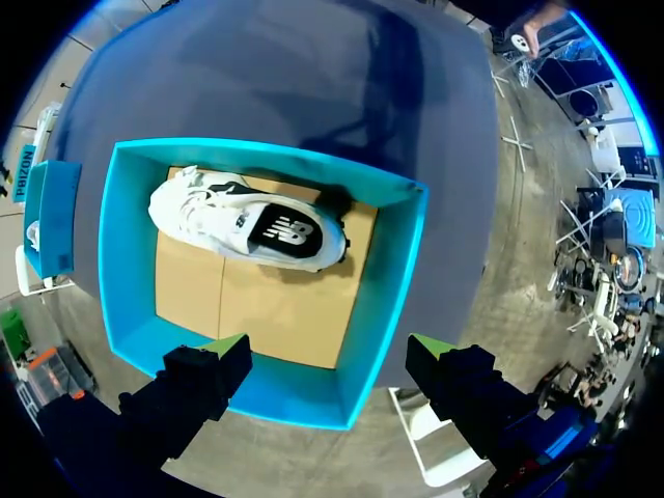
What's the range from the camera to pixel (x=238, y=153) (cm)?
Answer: 18.1 cm
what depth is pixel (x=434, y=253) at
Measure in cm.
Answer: 33.5 cm
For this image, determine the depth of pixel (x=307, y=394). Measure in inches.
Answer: 10.5 in
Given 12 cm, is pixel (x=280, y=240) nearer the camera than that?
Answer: nope
